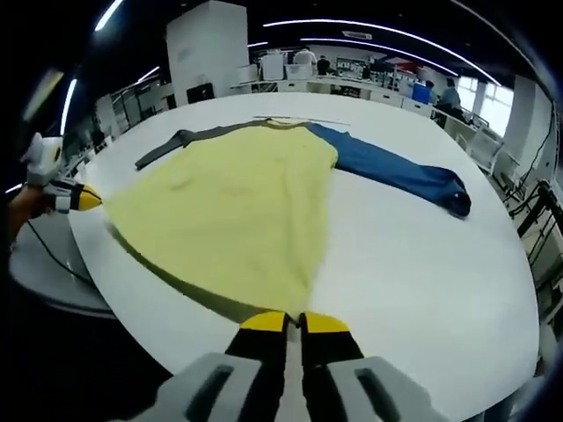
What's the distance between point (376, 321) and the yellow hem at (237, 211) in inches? Approx. 7.2 inches
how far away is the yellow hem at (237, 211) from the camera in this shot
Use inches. Approx. 8.2 inches
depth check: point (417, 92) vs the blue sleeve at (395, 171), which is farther Point (417, 92)
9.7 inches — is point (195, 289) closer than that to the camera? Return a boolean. True
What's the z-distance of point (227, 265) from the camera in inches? Approx. 6.1 inches
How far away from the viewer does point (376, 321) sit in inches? Approx. 4.8 inches
